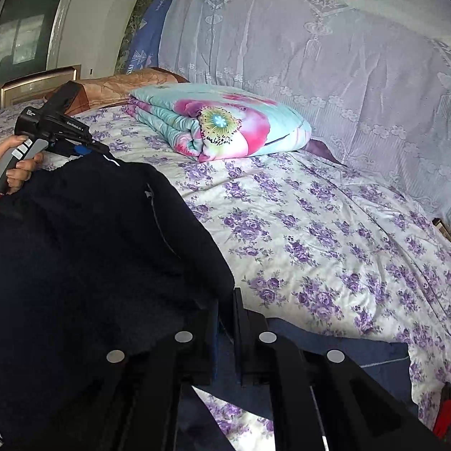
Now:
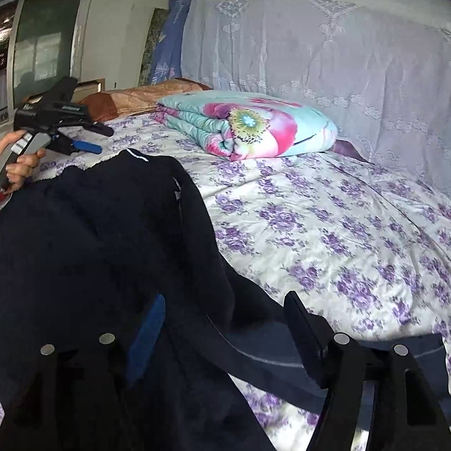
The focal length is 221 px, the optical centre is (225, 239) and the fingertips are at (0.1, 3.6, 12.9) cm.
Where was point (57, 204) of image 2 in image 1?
[23, 211]
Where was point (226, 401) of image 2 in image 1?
[189, 411]
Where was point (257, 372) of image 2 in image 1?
[217, 385]
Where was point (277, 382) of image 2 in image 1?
[237, 393]
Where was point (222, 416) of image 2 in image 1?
[187, 425]
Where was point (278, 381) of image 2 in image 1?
[237, 393]
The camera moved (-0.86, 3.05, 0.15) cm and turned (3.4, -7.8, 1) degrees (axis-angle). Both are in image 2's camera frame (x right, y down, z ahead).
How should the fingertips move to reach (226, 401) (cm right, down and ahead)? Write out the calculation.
Match in image 1: (189, 411)
Lens distortion: too large to triangulate
Depth by eye: about 13.2 cm
Right of the camera: about 0.1 cm
Down from the camera: about 12.1 cm
From the fingertips = (right, down, depth) - fingertips = (0.1, 12.1, 13.2) - (0.1, 3.6, 12.9) = (0.0, 8.5, 0.3) cm
Between the fingers? no
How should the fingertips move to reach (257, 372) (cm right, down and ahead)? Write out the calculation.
Match in image 1: (217, 385)
Lens distortion: too large to triangulate
Depth by eye: about 15.3 cm
Right of the camera: about 2.6 cm
Down from the camera: about 10.7 cm
From the fingertips = (right, down, depth) - fingertips = (2.6, 10.7, 15.3) - (0.1, 3.6, 12.9) = (2.5, 7.1, 2.4) cm
Between the fingers? no
